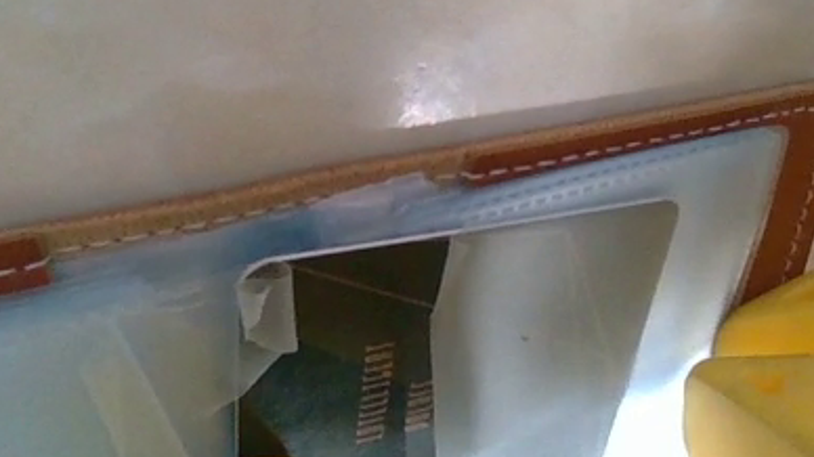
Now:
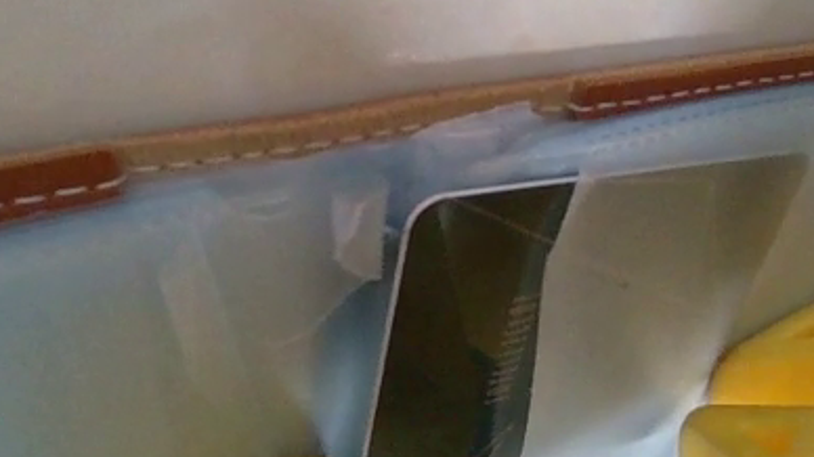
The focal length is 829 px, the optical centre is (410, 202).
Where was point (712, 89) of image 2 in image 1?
[602, 151]
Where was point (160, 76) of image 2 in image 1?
[87, 167]
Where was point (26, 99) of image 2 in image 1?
out of view
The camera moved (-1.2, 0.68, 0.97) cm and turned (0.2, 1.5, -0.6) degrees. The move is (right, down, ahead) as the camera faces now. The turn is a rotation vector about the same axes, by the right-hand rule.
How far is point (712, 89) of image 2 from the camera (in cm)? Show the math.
Same point in image 1: (602, 151)
Lens distortion: small
Without the rotation = (602, 151) rotated by (-0.2, -1.5, 0.6) degrees = (580, 156)
Parallax in x = 580 − 712 = -132 px
Pixels from centre = 580 − 410 = 170 px
Depth = (focal length × move right − pixels from centre × move ahead) ÷ parallax = (829 × (-1.2) − 170 × 0.97) ÷ (-132) = (-994.8 − 164.9) ÷ (-132) = -1159.7 ÷ (-132) = 8.8 cm
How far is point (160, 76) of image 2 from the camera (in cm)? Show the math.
Same point in image 1: (87, 167)
Lens distortion: small
Without the rotation = (87, 167) rotated by (-0.2, -1.5, 0.6) degrees = (62, 166)
Parallax in x = 62 − 160 = -98 px
Pixels from centre = 62 − 410 = -348 px
Depth = (focal length × move right − pixels from centre × move ahead) ÷ parallax = (829 × (-1.2) − (-348) × 0.97) ÷ (-98) = (-994.8 − (-337.56)) ÷ (-98) = -657.24 ÷ (-98) = 6.7 cm
